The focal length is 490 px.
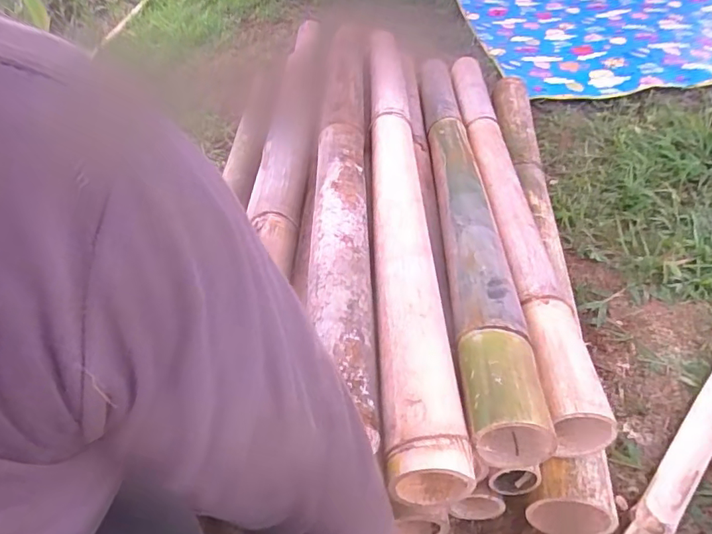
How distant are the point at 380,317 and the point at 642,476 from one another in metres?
0.388

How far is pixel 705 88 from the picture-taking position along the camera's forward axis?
1534 mm

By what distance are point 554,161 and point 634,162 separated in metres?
0.188

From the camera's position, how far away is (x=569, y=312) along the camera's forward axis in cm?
58.0

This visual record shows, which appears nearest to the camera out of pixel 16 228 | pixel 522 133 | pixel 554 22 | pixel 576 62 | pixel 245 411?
pixel 16 228

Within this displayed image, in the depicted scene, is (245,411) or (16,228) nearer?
(16,228)

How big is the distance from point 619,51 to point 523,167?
45.58 inches

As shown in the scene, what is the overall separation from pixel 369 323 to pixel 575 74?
5.002 ft

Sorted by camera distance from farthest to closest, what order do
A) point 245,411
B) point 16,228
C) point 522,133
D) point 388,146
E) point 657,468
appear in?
point 522,133 > point 388,146 > point 657,468 > point 245,411 > point 16,228

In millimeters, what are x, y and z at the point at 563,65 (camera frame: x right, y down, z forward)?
(743, -719, 1751)

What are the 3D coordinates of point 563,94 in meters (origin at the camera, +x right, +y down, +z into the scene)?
(0.644, -0.535, 1.518)

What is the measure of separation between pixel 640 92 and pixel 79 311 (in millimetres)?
1790

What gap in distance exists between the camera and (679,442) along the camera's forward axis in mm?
626

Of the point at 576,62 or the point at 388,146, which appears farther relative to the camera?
the point at 576,62

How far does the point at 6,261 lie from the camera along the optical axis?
130mm

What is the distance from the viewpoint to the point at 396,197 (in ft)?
2.369

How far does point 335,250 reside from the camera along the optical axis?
23.02 inches

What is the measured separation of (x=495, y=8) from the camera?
7.590 feet

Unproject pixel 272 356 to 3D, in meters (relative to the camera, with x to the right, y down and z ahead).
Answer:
(-0.036, 0.039, 0.211)

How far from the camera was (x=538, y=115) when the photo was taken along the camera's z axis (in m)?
1.441

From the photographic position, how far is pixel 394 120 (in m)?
0.907

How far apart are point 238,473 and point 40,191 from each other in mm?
142

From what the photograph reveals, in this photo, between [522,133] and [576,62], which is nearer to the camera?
[522,133]
